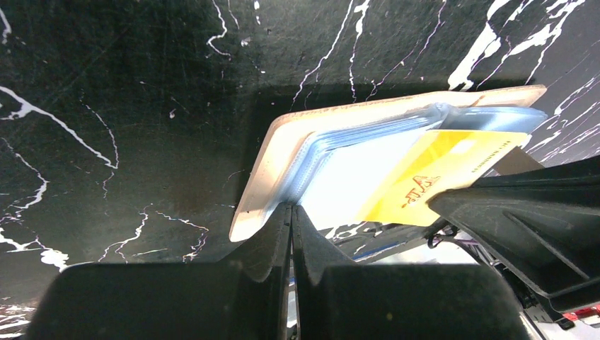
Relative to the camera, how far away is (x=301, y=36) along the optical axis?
0.08m

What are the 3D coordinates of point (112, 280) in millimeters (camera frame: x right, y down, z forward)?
(-19, 11, 32)

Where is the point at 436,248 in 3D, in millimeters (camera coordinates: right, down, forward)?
(217, 115, 464)

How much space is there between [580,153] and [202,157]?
0.47 m

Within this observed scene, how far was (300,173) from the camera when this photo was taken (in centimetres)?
12.3

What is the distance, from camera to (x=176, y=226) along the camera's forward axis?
138 mm

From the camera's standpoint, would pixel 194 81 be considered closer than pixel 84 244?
Yes

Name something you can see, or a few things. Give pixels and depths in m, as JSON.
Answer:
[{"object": "tan-gold card", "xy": [439, 170], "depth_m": 0.151}]

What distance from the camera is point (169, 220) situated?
13.2 cm

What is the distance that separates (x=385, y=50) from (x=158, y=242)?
127 mm

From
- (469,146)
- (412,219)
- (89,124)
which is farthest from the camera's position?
(412,219)

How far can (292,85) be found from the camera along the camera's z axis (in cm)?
9.4

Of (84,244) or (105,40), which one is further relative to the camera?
(84,244)

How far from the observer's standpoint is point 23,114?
0.07 metres

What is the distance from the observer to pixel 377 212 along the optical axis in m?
0.18

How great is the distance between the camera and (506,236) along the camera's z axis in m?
0.17

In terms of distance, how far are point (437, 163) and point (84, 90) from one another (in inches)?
5.53

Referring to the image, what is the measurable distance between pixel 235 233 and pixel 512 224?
0.15 meters
